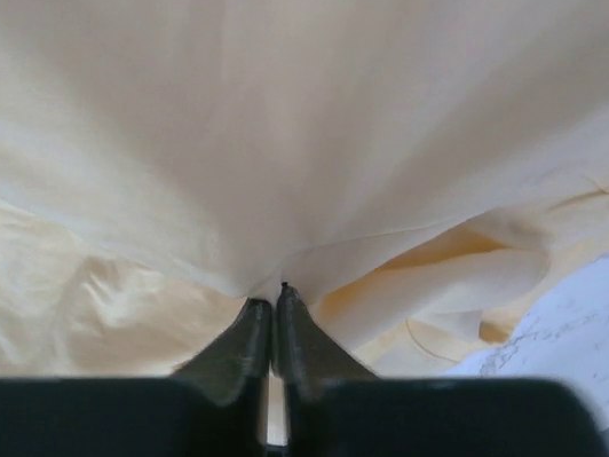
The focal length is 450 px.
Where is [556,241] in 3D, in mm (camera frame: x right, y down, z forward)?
(125, 6, 228)

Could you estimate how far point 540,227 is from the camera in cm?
22.3

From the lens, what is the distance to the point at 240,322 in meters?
0.109

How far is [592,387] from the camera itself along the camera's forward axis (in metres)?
0.369

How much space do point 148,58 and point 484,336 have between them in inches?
9.15

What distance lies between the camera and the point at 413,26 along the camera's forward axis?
15.1 cm

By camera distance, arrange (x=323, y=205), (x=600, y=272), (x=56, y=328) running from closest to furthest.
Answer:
1. (x=323, y=205)
2. (x=56, y=328)
3. (x=600, y=272)

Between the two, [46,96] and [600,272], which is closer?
[46,96]

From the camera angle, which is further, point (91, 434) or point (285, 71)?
point (285, 71)

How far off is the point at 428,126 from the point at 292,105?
5.2cm

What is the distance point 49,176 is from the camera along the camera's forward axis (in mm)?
172

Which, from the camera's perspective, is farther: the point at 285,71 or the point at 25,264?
the point at 25,264

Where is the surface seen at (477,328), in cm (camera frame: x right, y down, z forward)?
(9.8, 5.7, 25.9)

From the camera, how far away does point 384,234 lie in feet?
0.605

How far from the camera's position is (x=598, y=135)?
184mm

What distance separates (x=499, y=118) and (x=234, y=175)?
10.2 centimetres

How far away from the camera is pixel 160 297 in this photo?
0.231m

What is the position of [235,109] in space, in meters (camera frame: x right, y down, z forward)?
(-0.026, -0.044, 0.163)

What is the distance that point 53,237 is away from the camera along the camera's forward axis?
0.205 m

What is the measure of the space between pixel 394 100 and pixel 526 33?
49mm

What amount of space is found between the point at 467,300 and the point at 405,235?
2.61 inches

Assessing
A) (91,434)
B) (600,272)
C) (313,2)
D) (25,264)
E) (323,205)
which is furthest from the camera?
(600,272)

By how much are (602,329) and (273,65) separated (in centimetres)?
29.2
